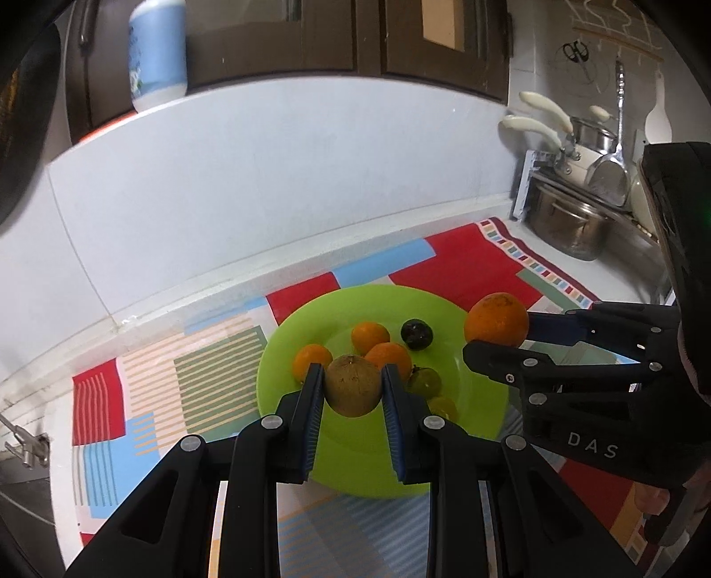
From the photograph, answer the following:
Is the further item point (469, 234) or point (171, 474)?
point (469, 234)

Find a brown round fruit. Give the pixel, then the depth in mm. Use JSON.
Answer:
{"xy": [353, 385], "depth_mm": 99}

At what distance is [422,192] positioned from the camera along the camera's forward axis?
0.366m

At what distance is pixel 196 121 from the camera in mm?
172

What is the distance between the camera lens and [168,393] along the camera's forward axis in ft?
0.707

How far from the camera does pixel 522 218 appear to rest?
492 mm

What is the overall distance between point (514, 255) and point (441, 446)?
427mm

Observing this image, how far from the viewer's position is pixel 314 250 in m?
0.319

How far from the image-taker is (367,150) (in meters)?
0.282

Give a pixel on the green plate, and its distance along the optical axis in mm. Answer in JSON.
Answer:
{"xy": [479, 427], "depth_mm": 180}

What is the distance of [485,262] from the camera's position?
1.219 ft

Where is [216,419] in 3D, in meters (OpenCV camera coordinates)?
(-0.119, 0.103, 0.202)

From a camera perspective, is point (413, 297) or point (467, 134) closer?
point (413, 297)

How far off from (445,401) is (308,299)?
0.601 feet

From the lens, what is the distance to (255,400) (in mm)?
218

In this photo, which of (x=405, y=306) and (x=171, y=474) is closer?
(x=171, y=474)

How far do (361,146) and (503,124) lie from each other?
0.307 metres

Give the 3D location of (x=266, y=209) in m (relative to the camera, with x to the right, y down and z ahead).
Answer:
(-0.090, -0.097, 0.266)

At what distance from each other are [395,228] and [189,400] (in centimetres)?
32.4
